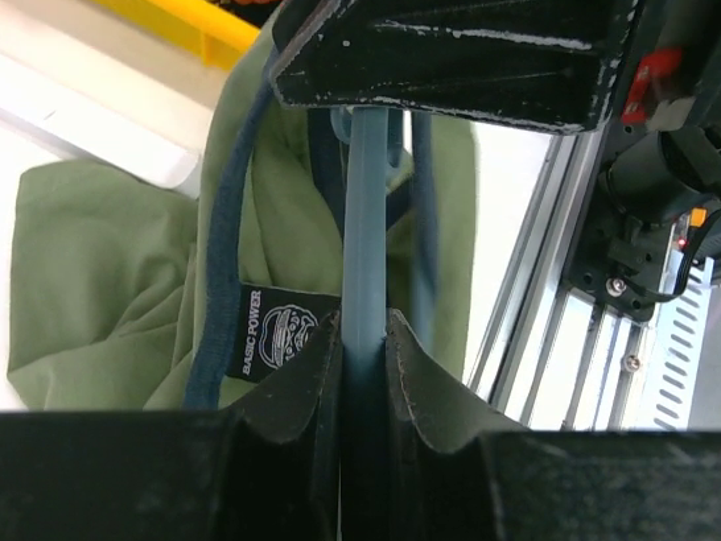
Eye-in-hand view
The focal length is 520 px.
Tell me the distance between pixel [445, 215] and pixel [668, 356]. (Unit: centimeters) 26.1 cm.
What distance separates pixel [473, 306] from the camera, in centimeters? 34.5 cm.
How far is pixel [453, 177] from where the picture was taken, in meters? 0.203 m.
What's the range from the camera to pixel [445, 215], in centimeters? 20.1 cm.
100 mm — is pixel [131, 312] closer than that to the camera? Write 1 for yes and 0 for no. 0
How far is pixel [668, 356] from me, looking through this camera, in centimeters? 36.4 cm.
